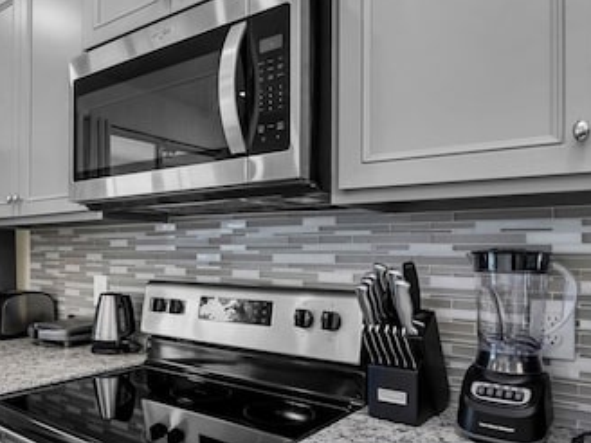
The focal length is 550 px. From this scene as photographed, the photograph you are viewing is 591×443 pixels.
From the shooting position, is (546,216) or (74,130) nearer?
(546,216)

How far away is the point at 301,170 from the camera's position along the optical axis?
3.81ft

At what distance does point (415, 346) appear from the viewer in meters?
1.21

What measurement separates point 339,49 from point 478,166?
0.38m

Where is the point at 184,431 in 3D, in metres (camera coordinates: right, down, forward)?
(-0.24, 0.46, 1.15)

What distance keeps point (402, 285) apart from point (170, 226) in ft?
3.20

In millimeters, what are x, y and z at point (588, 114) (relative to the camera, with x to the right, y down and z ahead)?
(447, -166, 972)

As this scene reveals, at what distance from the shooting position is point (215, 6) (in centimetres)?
128

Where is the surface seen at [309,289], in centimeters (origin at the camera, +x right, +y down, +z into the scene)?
(3, 18, 151)

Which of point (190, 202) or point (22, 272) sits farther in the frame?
point (22, 272)

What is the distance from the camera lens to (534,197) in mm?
1145

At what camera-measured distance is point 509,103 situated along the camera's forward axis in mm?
1032

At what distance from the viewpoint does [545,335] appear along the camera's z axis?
129cm

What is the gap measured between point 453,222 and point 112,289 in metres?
1.32

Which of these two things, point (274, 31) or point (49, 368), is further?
point (49, 368)

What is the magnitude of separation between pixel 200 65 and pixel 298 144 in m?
0.34

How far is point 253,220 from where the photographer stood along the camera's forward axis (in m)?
1.72

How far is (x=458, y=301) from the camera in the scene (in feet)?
4.57

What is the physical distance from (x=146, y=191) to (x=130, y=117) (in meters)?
0.22

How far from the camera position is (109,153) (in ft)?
4.98

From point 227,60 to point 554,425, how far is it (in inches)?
41.0

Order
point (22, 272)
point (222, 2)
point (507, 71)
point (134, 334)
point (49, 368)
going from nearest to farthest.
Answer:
1. point (507, 71)
2. point (222, 2)
3. point (49, 368)
4. point (134, 334)
5. point (22, 272)

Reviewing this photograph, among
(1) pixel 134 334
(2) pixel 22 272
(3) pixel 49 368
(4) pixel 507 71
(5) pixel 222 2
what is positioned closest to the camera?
(4) pixel 507 71
